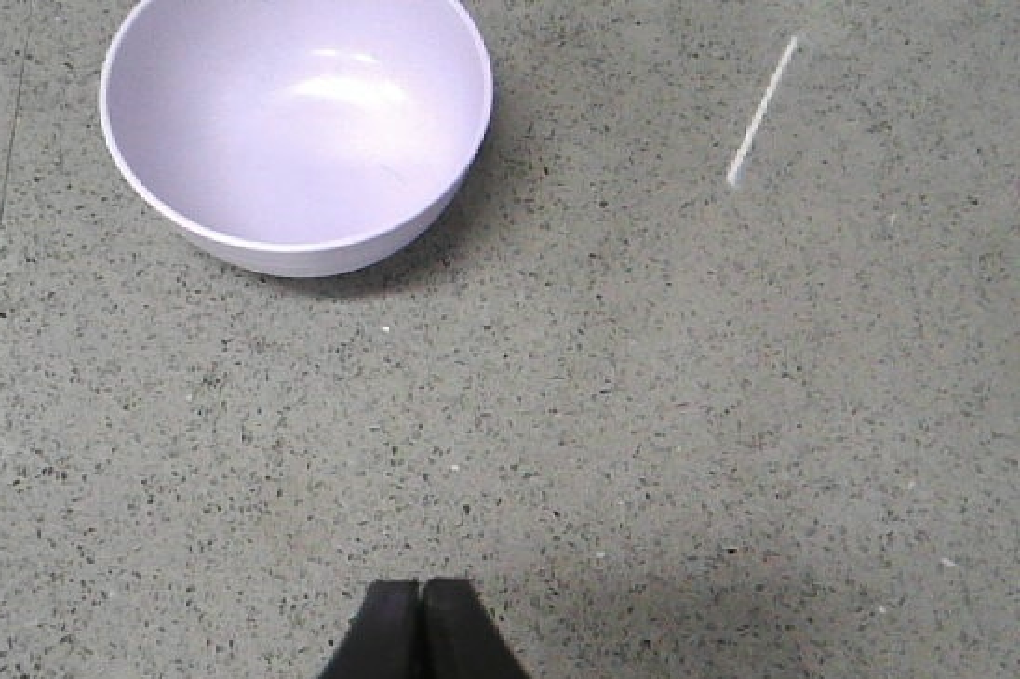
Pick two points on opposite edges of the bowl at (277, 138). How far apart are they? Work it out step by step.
Physical size: about 12.4 cm
Opposite edges: (107, 138), (483, 138)
Size in the image = 483 - 107 = 376 px
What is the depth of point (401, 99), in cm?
35.7
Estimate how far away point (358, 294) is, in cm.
34.8
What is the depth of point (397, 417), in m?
0.331
